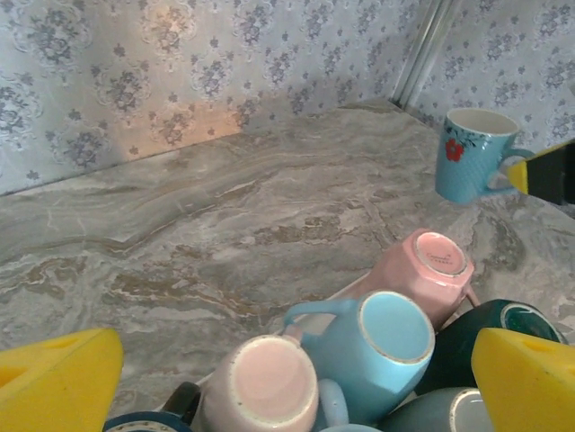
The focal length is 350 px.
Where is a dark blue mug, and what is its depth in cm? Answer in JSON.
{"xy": [176, 414], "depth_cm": 20.8}
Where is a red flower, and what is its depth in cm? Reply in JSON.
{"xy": [454, 150], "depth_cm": 41.7}
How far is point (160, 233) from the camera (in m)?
0.396
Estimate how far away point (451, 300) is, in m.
0.283
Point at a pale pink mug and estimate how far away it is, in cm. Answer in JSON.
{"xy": [426, 267], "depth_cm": 28.0}
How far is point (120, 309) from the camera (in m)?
0.326
